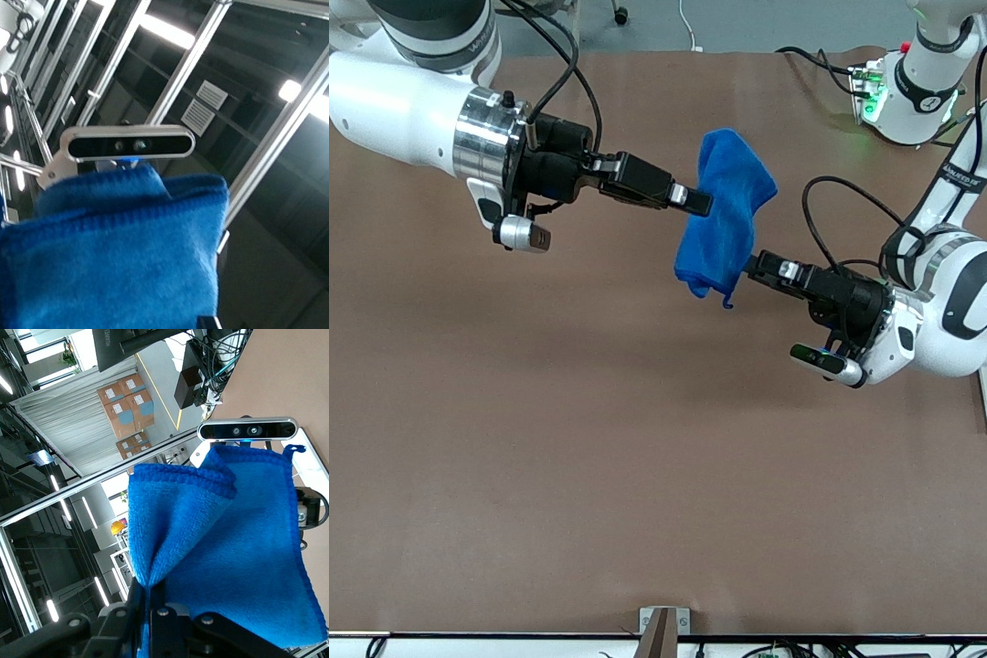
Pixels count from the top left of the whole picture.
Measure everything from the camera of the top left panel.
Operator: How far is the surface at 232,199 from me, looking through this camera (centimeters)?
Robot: 105.1 centimeters.
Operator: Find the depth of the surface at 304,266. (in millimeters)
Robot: 2317 millimeters.
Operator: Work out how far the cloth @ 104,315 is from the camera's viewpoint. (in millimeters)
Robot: 136 millimeters.
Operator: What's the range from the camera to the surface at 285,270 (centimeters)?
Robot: 239.8 centimeters.
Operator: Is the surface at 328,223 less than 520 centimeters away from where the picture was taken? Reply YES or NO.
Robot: YES.
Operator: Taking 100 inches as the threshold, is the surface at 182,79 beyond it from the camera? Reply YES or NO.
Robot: NO.
